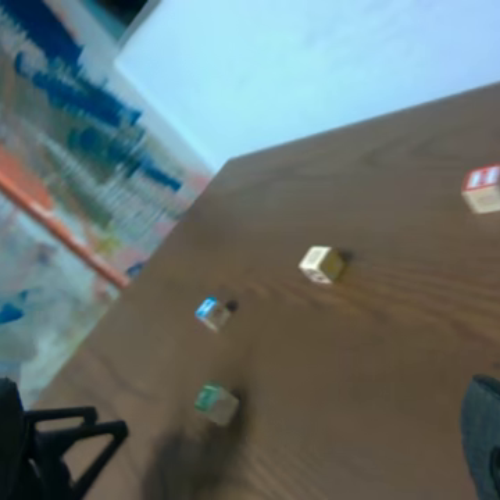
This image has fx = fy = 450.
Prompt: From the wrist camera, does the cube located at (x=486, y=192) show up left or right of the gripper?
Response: Right for the cube located at (x=486, y=192).

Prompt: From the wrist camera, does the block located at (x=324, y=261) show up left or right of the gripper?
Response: Right for the block located at (x=324, y=261).

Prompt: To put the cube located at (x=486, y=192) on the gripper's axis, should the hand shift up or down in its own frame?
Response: In the gripper's own frame, the vertical direction toward the cube located at (x=486, y=192) is down.

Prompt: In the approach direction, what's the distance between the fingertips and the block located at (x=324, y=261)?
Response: Roughly 36.9 centimeters.

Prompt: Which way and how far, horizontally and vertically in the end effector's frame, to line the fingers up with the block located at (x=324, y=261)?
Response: It's 9.5 centimeters right and 14.6 centimeters down in the gripper's frame.

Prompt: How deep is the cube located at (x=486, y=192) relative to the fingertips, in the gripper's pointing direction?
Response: About 30.7 centimeters along the axis.

